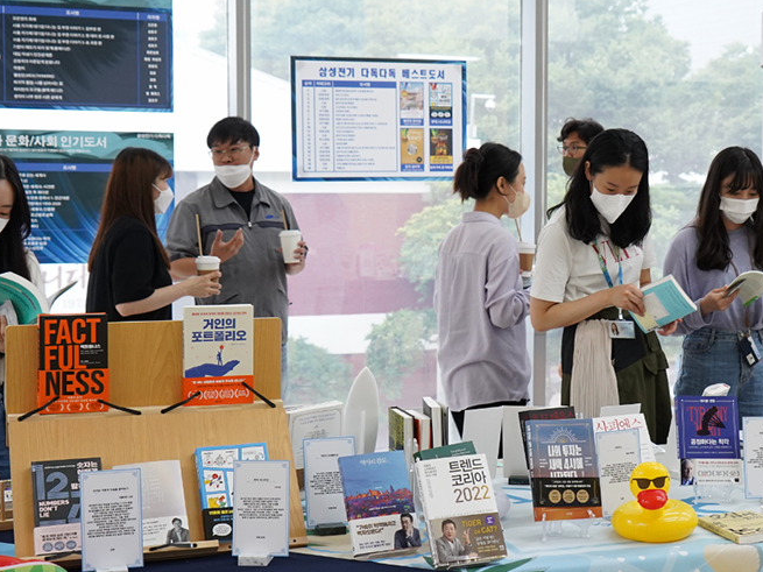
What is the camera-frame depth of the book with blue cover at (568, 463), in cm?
192.5
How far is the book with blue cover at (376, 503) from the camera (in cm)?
184.5
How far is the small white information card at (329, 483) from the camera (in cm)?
196.1
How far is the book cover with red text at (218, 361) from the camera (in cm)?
197.3
